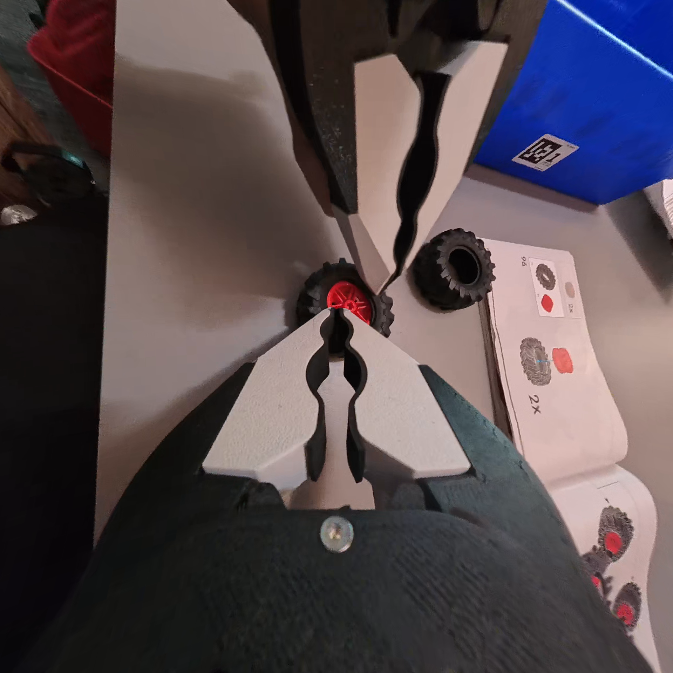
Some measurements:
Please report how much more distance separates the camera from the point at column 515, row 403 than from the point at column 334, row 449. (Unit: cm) With the point at column 334, row 449 set to zero depth, the point at column 515, row 403 sits at 4.5 cm.
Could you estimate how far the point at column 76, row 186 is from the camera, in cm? The distance between the camera and the point at column 76, row 186 comes out to 54.1 cm.
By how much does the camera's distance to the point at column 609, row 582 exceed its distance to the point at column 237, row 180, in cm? The depth of the point at column 609, row 582 exceeds that of the point at column 237, row 180 by 3.5 cm.
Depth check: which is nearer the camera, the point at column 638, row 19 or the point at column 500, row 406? Comparing how far the point at column 638, row 19 and the point at column 500, row 406 are from the camera, the nearer is the point at column 500, row 406.
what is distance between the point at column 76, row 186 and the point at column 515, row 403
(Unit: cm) In the real scene, the point at column 76, row 186 and the point at column 515, row 403 are separated by 78.9 cm, point to point.
